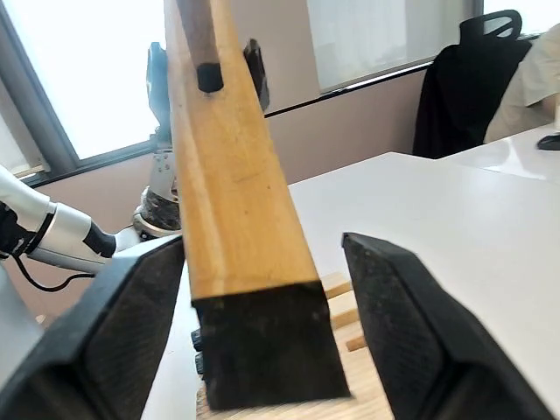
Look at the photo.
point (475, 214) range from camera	18.7 in.
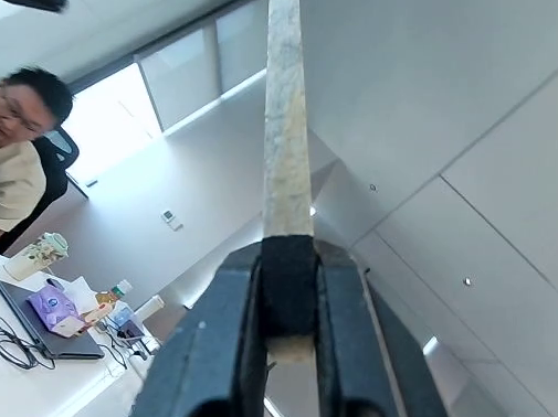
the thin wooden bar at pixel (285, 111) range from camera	4.2 in.
